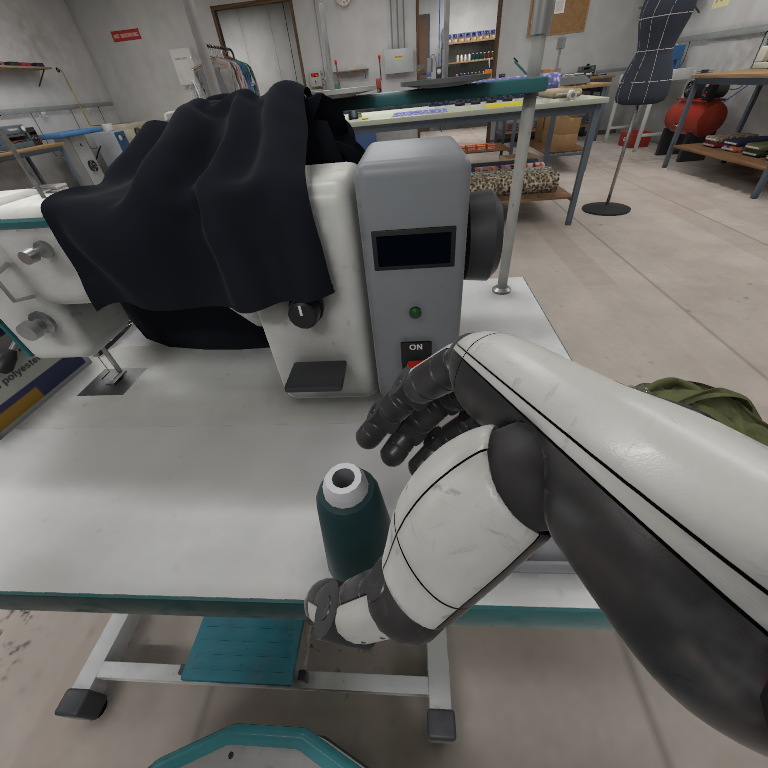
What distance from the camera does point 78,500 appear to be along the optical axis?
0.353 metres

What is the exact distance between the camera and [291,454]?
376 millimetres

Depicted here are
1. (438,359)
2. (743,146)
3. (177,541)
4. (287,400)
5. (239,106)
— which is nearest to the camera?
(438,359)

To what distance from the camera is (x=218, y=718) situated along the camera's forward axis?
0.789m

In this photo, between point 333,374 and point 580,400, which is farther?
point 333,374

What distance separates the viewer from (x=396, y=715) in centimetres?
77.0

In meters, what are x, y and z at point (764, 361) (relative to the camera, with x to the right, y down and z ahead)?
(1.661, -0.098, 1.526)

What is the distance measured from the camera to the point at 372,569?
132mm

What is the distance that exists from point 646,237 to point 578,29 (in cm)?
551.9

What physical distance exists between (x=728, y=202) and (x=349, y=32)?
20.096 ft

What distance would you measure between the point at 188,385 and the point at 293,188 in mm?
329

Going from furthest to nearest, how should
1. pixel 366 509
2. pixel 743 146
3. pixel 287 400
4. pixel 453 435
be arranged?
pixel 743 146, pixel 287 400, pixel 453 435, pixel 366 509

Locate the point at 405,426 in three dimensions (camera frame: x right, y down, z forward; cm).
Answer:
(1.6, 3.2, 26.1)

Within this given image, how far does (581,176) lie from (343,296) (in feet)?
10.770

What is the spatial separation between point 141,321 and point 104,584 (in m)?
0.396

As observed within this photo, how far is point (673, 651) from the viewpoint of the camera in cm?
6.3

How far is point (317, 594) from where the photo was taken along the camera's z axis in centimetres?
17.5

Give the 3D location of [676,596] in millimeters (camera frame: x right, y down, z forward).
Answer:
(51, 37, 61)

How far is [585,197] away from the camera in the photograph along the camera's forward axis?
356.5 centimetres

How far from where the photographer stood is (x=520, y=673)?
0.806 meters

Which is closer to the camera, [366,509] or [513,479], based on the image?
[513,479]

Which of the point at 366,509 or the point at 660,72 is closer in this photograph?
the point at 366,509

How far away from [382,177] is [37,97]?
8.274 m
